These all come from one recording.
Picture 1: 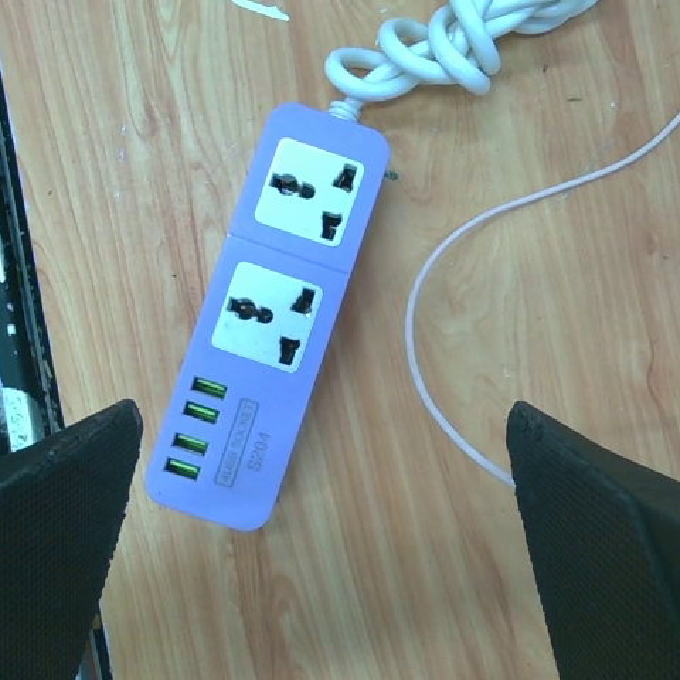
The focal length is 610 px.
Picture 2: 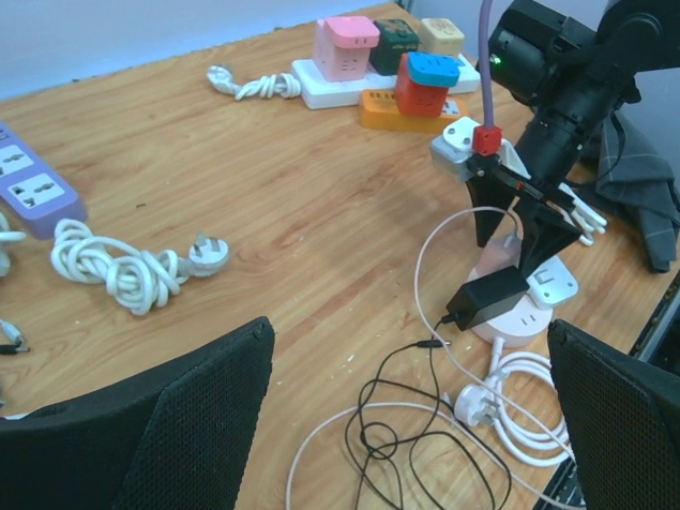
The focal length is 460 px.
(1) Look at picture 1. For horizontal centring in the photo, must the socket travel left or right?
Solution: Right.
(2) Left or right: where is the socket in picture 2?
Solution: Left.
